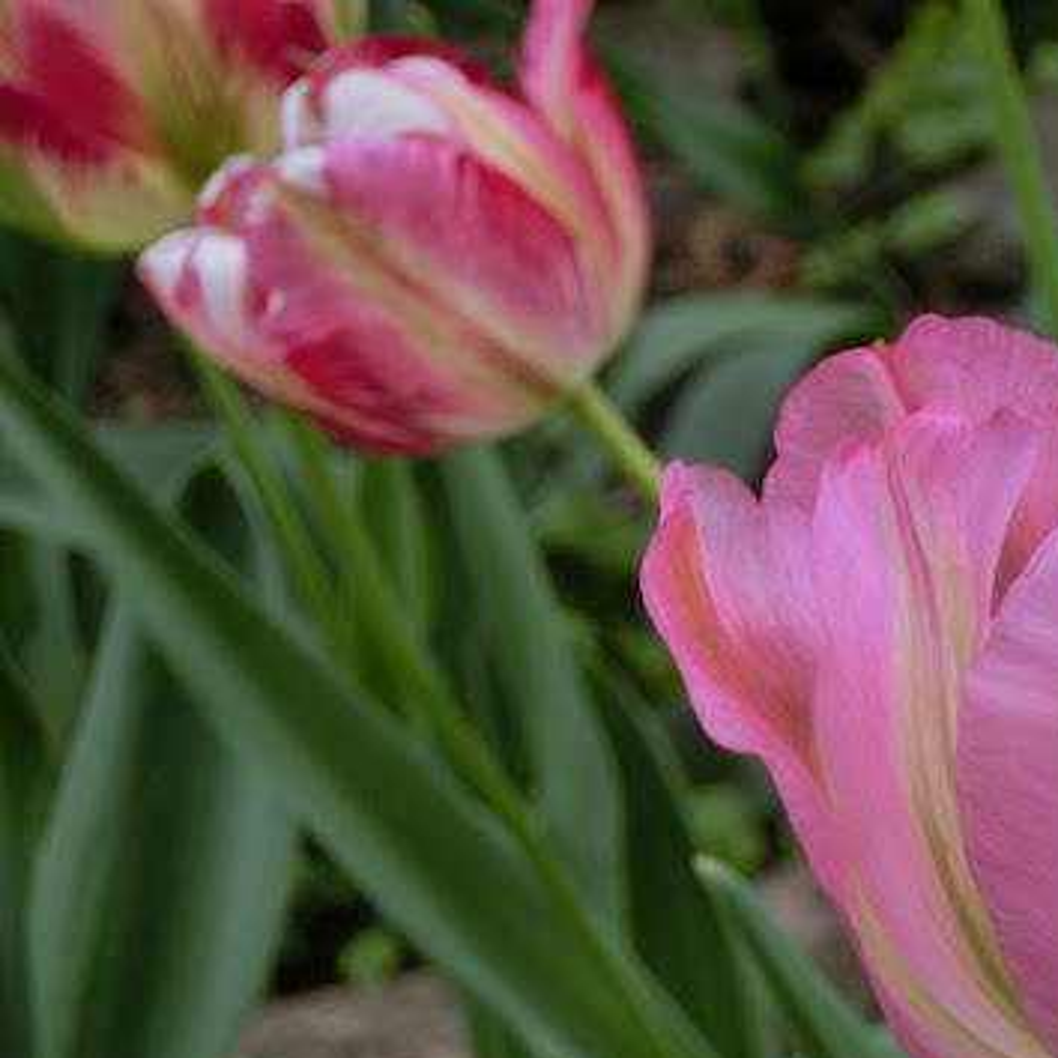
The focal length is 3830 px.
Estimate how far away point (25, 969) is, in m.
0.502
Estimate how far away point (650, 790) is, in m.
0.576
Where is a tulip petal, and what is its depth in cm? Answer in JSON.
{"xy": [907, 742], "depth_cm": 28.6}
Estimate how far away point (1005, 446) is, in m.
0.279
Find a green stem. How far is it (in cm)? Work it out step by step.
Location: (267, 488)
Edges: (195, 345), (336, 635)
Size in pixels = sqrt((336 - 195)^2 + (635 - 345)^2) = 322 px
Physical size: about 4.0 cm
Depth = focal length * physical size / size in pixels = 3830 * 4.0 / 322 = 47.6 cm
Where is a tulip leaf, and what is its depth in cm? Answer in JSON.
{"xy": [147, 922], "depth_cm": 51.2}
